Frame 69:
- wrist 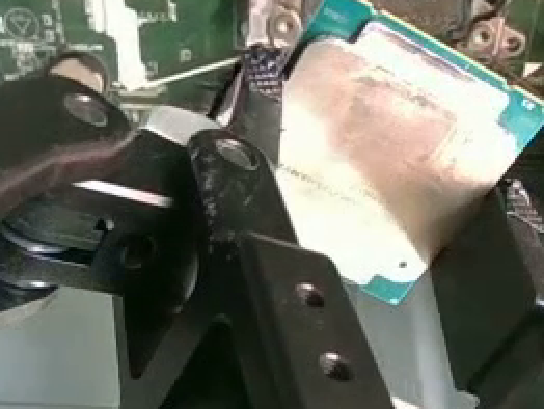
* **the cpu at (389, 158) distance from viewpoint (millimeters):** 144
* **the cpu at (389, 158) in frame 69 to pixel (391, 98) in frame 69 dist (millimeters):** 12
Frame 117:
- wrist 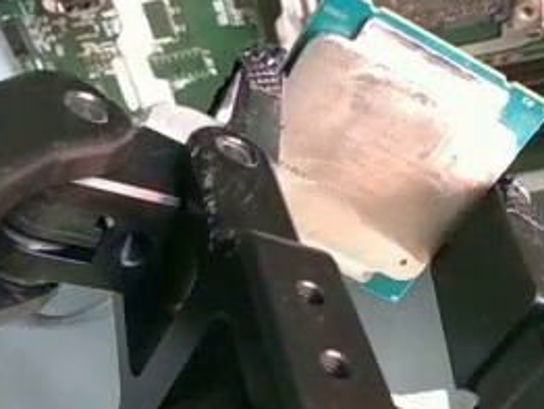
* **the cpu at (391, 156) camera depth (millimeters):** 144
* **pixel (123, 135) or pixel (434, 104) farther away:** pixel (434, 104)
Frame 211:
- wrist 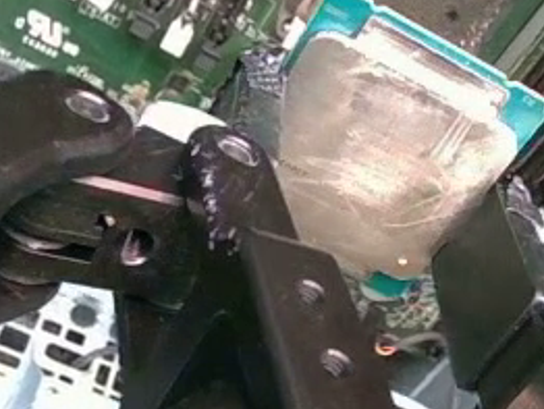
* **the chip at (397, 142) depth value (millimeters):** 142
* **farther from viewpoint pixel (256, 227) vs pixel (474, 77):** pixel (474, 77)
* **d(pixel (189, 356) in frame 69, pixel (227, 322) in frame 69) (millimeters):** 9
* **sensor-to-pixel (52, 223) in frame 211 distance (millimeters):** 102
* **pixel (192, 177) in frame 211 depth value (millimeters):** 108
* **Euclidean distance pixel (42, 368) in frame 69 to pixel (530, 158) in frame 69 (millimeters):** 198
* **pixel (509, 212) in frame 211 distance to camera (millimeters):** 141
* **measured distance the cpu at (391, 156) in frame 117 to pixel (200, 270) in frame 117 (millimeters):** 57
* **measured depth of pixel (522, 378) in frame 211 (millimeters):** 115
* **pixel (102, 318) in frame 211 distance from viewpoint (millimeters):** 343
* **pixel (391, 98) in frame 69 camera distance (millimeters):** 137
